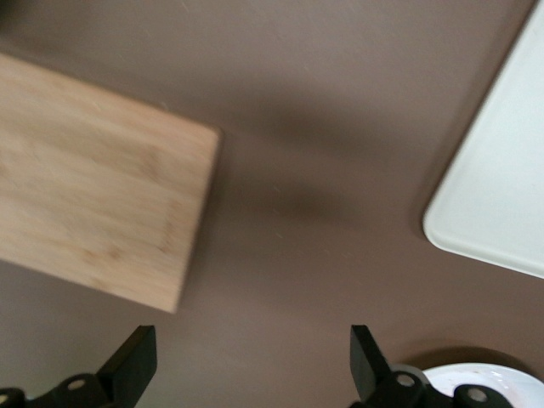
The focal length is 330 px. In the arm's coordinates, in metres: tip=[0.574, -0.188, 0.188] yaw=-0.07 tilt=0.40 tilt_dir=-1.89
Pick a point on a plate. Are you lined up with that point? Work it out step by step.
Plate: pixel (488, 378)
Where the gripper would land: (282, 182)
Offset right in the image ≈ 0.254 m
Offset up in the image ≈ -0.248 m
Image right, in the arm's axes = (cos(yaw), sin(yaw)) = (cos(-0.07), sin(-0.07)) = (0.998, -0.070)
Image up, in the arm's axes = (-sin(yaw), cos(yaw)) = (0.070, 0.998)
Move = offset right · image right + offset up · image up = 0.254 · (0.998, -0.070) + (-0.248) · (0.070, 0.998) = (0.236, -0.265) m
Target = tip + move = (0.574, -0.188) + (0.236, -0.265) = (0.810, -0.453) m
Distance to move = √(0.236² + (-0.265)²) = 0.355 m
Lined up (within 0.02 m)? 0.355 ≥ 0.02, so no
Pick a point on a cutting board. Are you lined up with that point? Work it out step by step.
Cutting board: pixel (93, 212)
Where the gripper would land: (282, 182)
Offset right in the image ≈ -0.204 m
Offset up in the image ≈ -0.031 m
Image right, in the arm's axes = (cos(yaw), sin(yaw)) = (cos(-0.07), sin(-0.07)) = (0.998, -0.070)
Image up, in the arm's axes = (-sin(yaw), cos(yaw)) = (0.070, 0.998)
Move = offset right · image right + offset up · image up = -0.204 · (0.998, -0.070) + (-0.031) · (0.070, 0.998) = (-0.206, -0.017) m
Target = tip + move = (0.574, -0.188) + (-0.206, -0.017) = (0.368, -0.205) m
Distance to move = √((-0.206)² + (-0.017)²) = 0.207 m
Lined up (within 0.02 m)? 0.207 ≥ 0.02, so no
